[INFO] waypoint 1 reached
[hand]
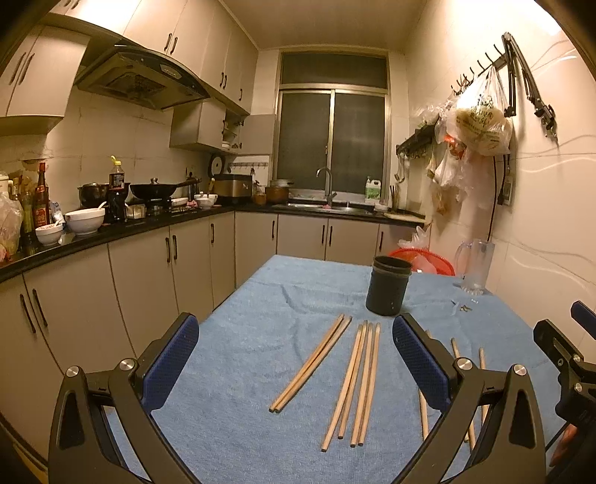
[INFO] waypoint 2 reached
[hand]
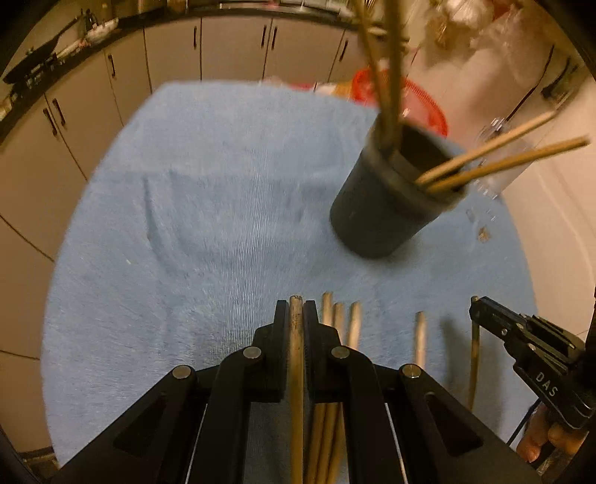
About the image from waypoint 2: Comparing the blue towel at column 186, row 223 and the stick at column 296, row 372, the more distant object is the blue towel.
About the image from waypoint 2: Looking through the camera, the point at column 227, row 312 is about 0.5 feet away.
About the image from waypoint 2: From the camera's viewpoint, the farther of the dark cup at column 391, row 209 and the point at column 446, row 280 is the point at column 446, row 280.
